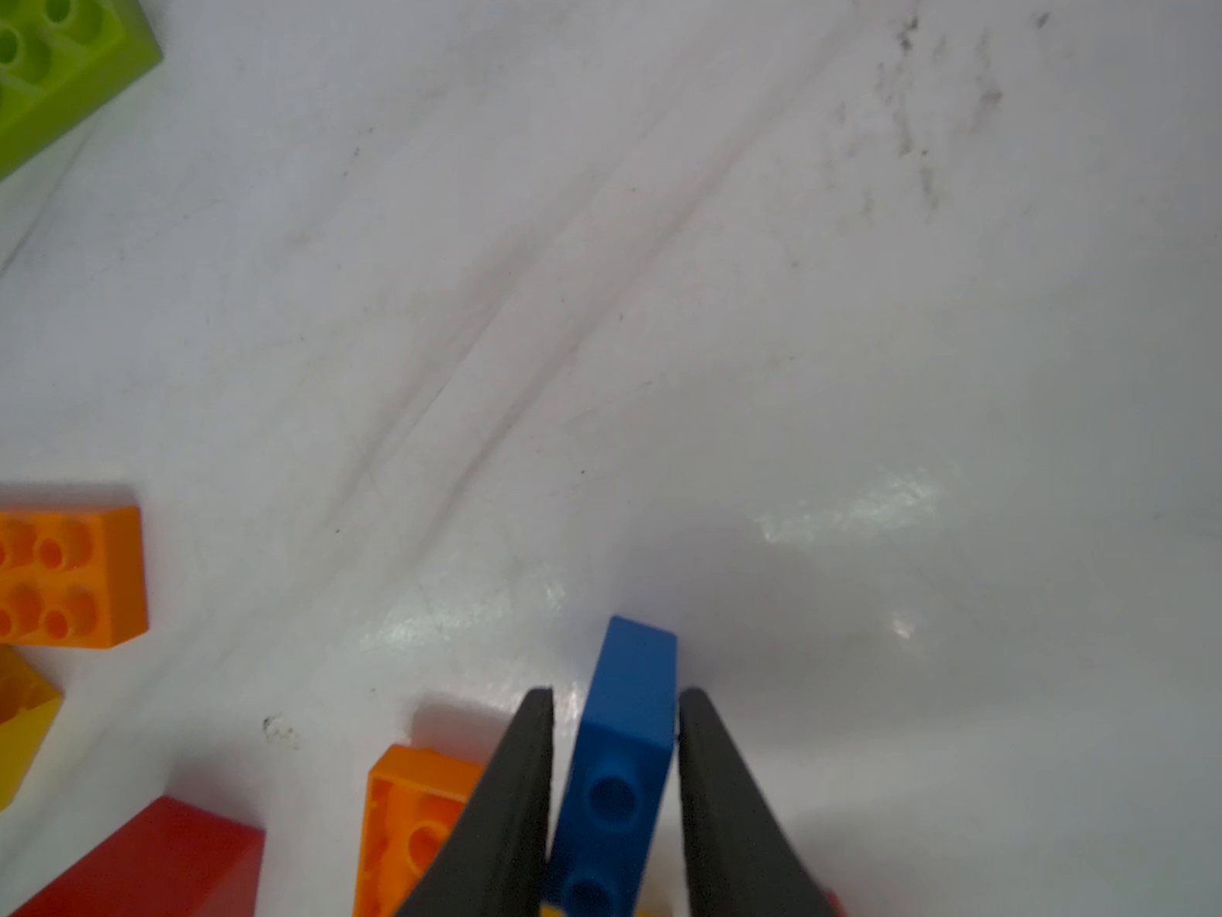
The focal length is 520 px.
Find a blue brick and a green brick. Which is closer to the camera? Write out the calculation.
Blue brick: at (624, 740), depth: about 7.8 cm
Green brick: at (8, 58), depth: about 12.1 cm
Compare the depths: 7.8 < 12.1
Closer: blue brick
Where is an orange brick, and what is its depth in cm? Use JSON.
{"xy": [24, 576], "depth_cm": 12.7}
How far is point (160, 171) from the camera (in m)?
0.128
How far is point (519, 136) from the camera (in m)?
0.116
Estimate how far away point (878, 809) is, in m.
0.115
